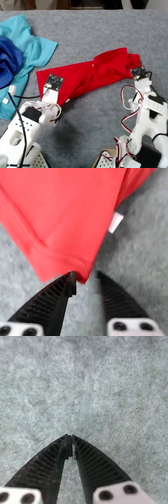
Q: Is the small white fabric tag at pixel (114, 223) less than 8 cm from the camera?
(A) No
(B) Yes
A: (A) No
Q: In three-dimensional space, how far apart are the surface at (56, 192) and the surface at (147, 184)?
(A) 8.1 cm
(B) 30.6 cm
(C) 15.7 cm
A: (A) 8.1 cm
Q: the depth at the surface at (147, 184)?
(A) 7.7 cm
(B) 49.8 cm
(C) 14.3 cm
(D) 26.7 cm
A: (C) 14.3 cm
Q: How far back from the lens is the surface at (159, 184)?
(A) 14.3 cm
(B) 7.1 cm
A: (A) 14.3 cm
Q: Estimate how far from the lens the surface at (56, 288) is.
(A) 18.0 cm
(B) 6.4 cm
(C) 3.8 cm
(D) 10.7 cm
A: (D) 10.7 cm
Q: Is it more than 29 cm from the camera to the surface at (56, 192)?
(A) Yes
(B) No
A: (B) No
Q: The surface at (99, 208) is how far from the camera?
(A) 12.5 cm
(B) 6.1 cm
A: (A) 12.5 cm
